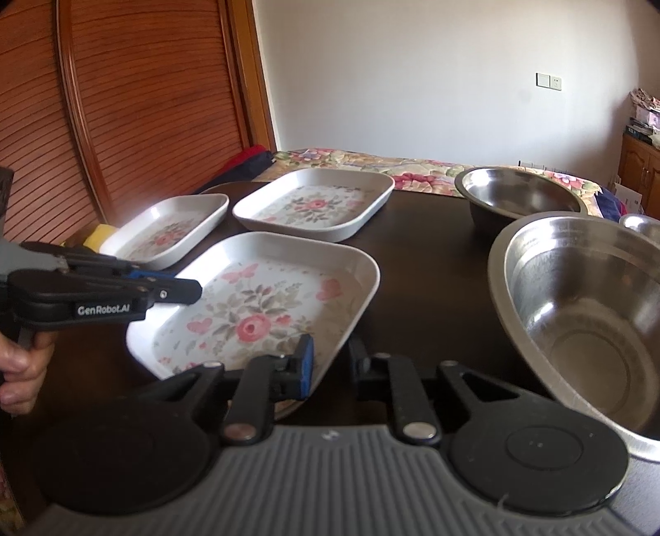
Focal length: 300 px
**Is it the point at column 369, row 41 or the point at column 129, row 363 that's farther from the camera? Answer in a sentence.**
Of the point at column 369, row 41 and the point at column 129, row 363, the one farther from the camera is the point at column 369, row 41.

**Compute the depth of the point at column 356, row 101 in camera coordinates. Give it in metres. Answer in a sentence.**
The camera depth at the point at column 356, row 101 is 1.76 meters.

**How far away does the point at column 314, row 21 sit from the point where this was shot, in metres? Answer in a sentence.**
The camera depth at the point at column 314, row 21 is 1.48 meters.

**depth from camera for the point at column 526, row 88
Give it in metres. Answer in a sentence.**
The camera depth at the point at column 526, row 88 is 1.29 meters.

